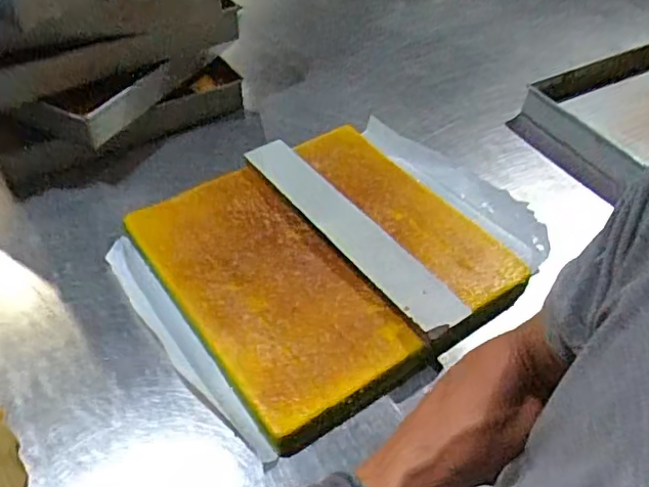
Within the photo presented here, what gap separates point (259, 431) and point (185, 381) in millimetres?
117

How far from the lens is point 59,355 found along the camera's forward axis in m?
0.743

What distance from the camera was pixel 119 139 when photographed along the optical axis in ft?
3.303

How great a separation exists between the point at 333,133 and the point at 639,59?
684mm

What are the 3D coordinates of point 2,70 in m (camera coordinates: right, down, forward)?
(-0.479, -0.258, 0.864)

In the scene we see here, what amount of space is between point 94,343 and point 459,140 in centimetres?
73.9

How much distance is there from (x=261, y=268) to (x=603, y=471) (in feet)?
1.923

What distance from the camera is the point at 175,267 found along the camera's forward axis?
2.628 feet

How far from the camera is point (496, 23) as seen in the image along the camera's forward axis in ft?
4.809

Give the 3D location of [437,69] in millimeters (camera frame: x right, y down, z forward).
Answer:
(246, -379, 1263)

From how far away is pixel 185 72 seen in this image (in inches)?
39.86

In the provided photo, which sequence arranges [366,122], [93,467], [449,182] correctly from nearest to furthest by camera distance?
1. [93,467]
2. [449,182]
3. [366,122]

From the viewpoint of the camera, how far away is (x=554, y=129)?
1.140 metres

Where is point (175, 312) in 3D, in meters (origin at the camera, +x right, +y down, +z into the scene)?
(-0.197, 0.091, 0.767)

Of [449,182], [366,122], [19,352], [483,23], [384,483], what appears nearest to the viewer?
[384,483]

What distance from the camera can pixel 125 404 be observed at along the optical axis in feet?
2.285

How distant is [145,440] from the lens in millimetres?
660

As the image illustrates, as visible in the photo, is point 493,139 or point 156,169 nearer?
point 156,169

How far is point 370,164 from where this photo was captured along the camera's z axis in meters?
0.999

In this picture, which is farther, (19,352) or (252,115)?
(252,115)

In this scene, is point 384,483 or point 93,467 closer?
point 384,483

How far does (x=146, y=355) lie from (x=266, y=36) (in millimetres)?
796

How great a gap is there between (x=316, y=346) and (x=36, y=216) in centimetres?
48.6
